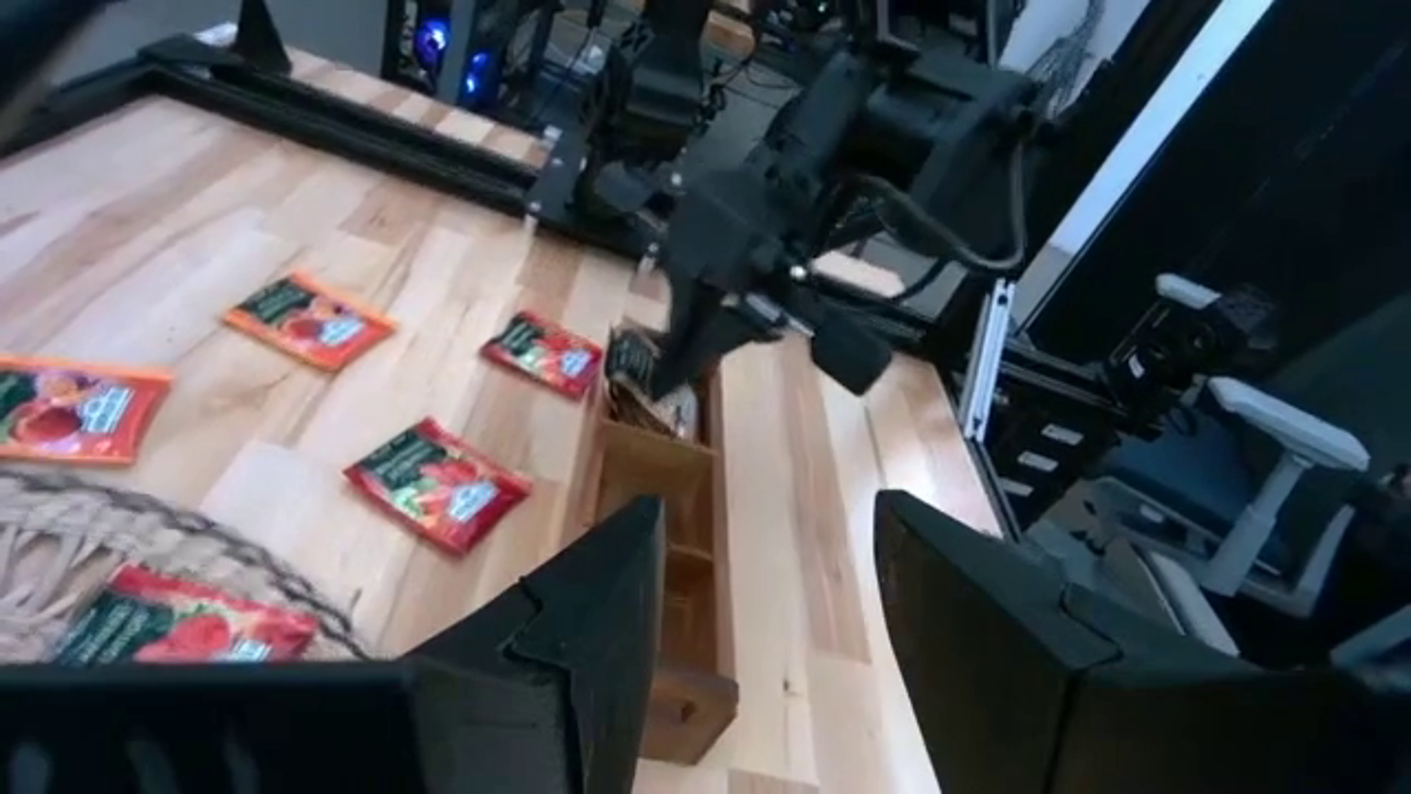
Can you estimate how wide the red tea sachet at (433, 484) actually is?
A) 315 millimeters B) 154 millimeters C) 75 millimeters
C) 75 millimeters
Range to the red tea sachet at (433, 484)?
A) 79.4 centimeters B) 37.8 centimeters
B) 37.8 centimeters
